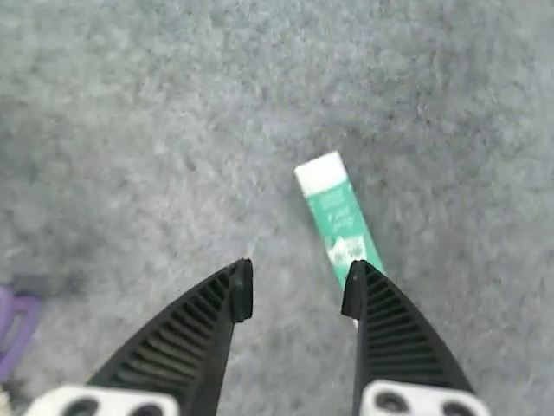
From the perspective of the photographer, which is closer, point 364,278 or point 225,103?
point 364,278

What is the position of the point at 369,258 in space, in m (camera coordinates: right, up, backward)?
(0.034, -0.021, -0.160)

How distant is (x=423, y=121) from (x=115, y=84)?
5.42 inches

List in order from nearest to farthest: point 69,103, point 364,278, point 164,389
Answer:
1. point 164,389
2. point 364,278
3. point 69,103

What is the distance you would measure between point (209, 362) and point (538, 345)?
0.567 ft

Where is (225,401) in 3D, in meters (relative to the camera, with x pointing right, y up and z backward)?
(-0.028, -0.088, -0.178)

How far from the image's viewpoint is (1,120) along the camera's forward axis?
0.167 meters

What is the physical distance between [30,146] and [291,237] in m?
0.119

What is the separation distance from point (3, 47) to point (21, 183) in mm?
59

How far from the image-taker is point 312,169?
158 mm

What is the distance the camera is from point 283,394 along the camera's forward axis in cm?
18.0

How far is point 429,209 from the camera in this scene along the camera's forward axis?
0.592 ft

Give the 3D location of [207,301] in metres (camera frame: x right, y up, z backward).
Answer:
(-0.022, -0.026, -0.109)

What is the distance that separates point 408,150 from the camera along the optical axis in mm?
179

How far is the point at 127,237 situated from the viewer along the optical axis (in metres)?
0.172

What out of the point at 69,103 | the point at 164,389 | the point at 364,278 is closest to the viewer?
the point at 164,389

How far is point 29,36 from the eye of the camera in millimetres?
167

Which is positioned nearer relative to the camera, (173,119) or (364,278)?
(364,278)

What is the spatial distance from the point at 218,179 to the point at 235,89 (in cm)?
4.0

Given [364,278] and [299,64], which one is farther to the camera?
[299,64]

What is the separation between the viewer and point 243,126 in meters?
0.173

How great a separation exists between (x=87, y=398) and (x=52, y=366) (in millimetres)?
127

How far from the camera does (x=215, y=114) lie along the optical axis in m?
0.173
